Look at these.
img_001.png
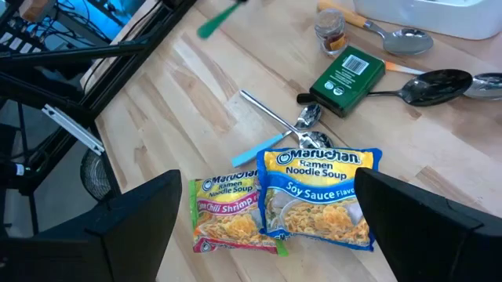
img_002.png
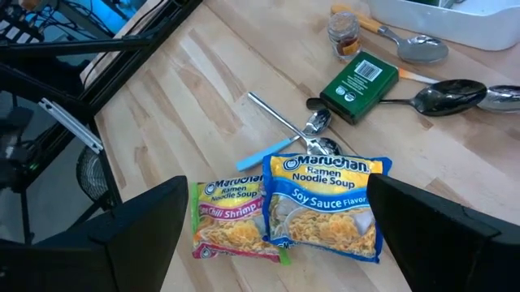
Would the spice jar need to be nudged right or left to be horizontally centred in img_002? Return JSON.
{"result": "left"}
